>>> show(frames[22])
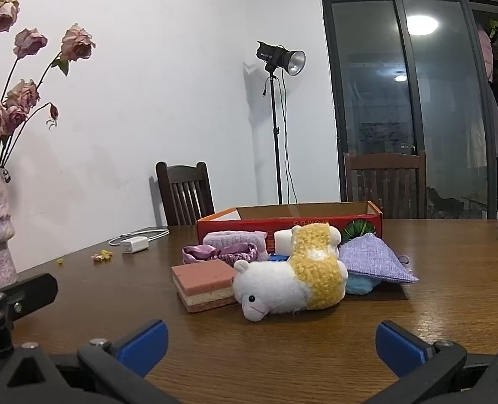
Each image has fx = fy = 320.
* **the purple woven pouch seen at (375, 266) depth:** 1.1 ft
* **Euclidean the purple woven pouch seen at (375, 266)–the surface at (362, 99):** 6.8 ft
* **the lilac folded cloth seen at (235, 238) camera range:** 1.6 ft
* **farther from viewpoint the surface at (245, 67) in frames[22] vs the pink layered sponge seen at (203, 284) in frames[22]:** the surface at (245, 67) in frames[22]
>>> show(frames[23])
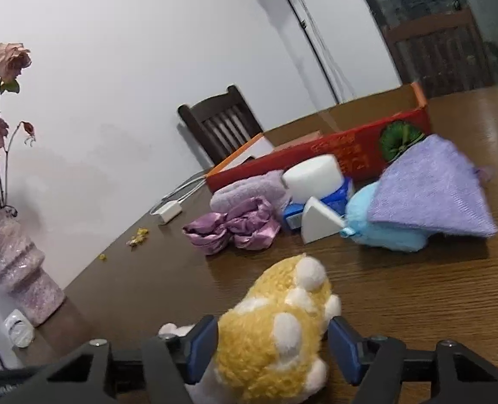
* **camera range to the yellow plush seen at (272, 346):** 0.4 ft
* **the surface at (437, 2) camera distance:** 4.7 ft
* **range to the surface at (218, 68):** 4.4 ft
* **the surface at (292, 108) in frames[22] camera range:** 7.1 ft
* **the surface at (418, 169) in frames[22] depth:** 4.3 ft
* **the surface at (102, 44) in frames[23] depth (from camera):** 2.9 ft
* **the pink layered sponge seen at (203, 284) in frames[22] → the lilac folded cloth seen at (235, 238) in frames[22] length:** 0.5 ft
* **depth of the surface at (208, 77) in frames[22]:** 5.4 ft
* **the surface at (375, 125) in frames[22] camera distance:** 7.0 ft
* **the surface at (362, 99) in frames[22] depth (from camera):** 7.0 ft
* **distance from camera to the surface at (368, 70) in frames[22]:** 6.8 ft
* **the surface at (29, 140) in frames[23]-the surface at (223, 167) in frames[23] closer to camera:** the surface at (223, 167) in frames[23]
